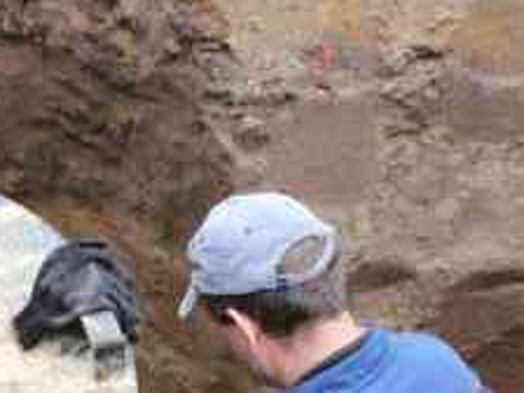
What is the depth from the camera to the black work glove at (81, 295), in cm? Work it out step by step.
Opposite edges: (13, 320), (140, 320)
Physical span across the view ≈ 25.7 cm
Span in pixels = 140 - 13 = 127 px
Focal length ≈ 1410 px
Distance = focal length · physical span / span in pixels = 1410 · 25.7 / 127 = 285.3 cm
